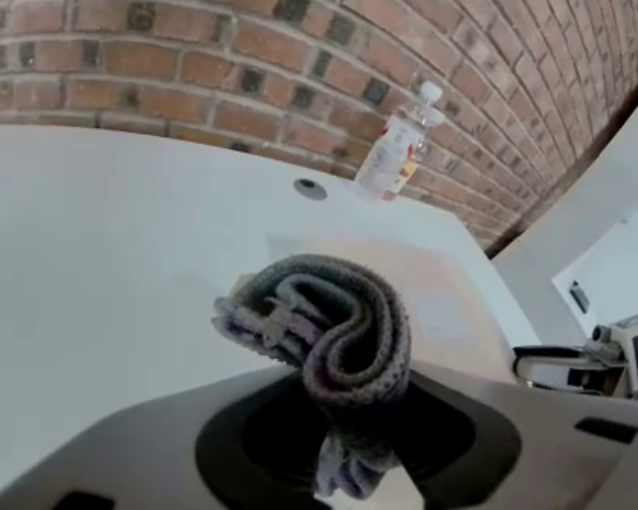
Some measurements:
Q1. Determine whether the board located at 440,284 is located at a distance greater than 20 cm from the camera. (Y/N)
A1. Y.

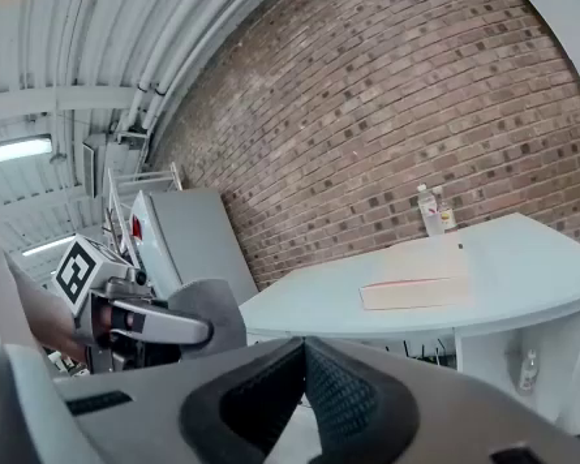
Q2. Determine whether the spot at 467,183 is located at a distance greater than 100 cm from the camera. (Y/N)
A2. N.

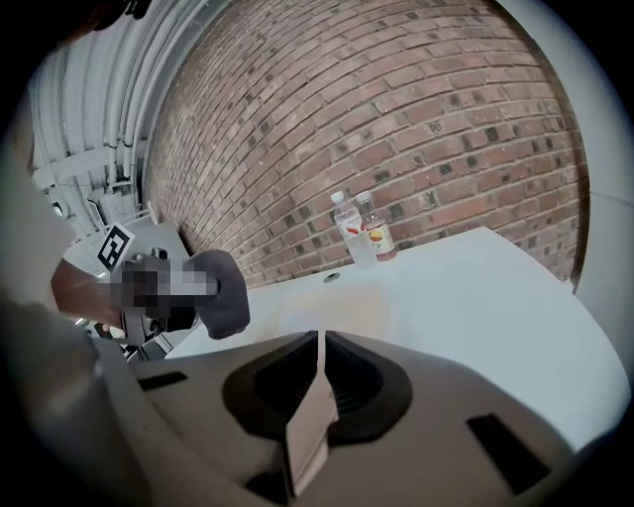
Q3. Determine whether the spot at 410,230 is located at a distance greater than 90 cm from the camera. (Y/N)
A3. N.

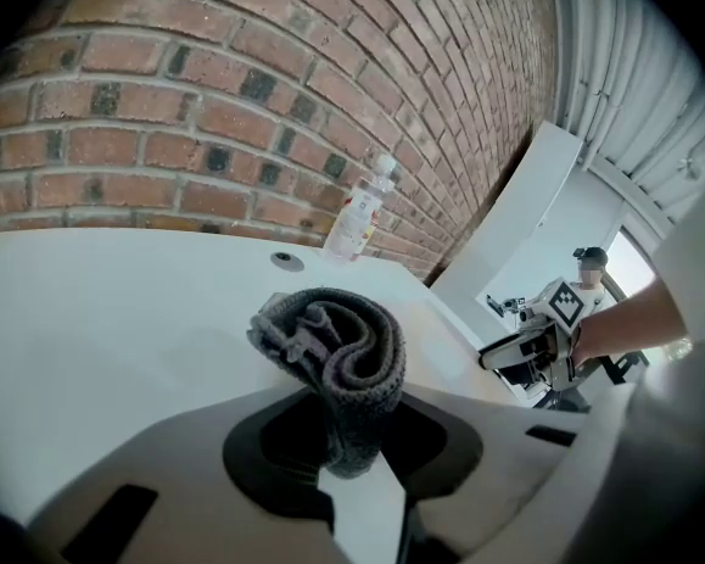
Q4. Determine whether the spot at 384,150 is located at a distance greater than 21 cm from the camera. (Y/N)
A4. Y.

